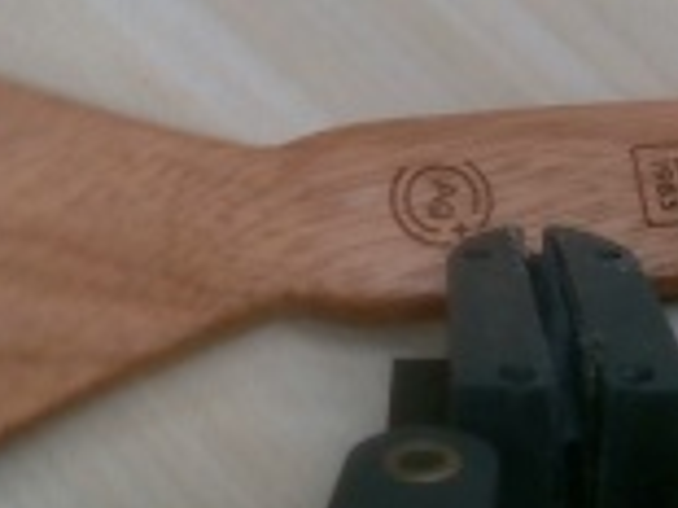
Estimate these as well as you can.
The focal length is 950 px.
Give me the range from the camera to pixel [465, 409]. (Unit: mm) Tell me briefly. Relative to the camera, pixel [465, 409] sits at a depth of 75 millimeters.
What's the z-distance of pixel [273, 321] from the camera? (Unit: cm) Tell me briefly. Pixel [273, 321] is at a depth of 10.0 centimeters.
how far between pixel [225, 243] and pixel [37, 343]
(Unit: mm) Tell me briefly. As the crow flies, pixel [225, 243] to pixel [37, 343] is 22 millimeters.
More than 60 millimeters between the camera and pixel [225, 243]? Yes
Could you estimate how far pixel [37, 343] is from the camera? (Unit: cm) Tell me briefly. The depth of pixel [37, 343] is 10.0 centimeters.
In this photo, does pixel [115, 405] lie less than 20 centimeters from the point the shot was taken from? Yes
